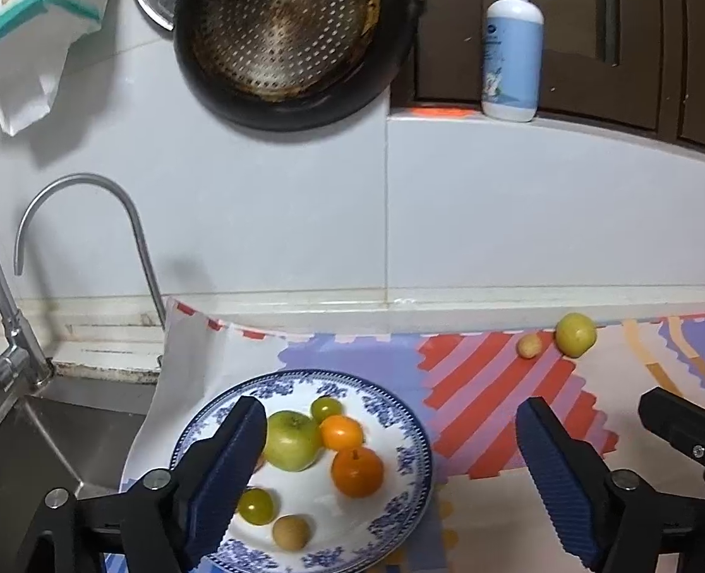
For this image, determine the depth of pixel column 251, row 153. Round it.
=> 0.36 m
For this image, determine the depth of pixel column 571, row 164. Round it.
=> 0.35 m
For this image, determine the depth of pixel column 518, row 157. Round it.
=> 0.35 m
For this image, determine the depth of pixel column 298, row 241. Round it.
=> 0.41 m
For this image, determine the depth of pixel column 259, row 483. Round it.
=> 0.28 m
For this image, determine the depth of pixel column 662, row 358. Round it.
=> 0.37 m
